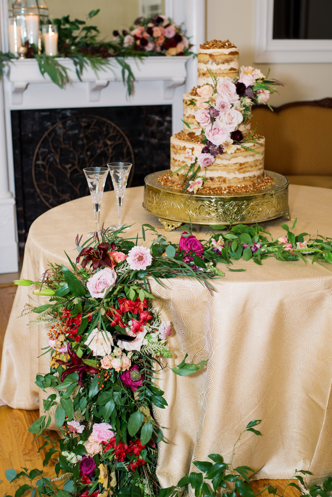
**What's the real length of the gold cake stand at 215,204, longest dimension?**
Looks like 1.3 feet.

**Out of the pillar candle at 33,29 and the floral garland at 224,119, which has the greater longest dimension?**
Looks like the floral garland.

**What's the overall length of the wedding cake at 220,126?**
Maybe 1.4 feet.

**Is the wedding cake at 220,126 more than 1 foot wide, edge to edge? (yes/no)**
no

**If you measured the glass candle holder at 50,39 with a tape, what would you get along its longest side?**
My estimate is 0.4 feet.

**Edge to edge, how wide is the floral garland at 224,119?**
It measures about 0.7 feet.

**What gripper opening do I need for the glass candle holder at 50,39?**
It measures about 0.2 feet.

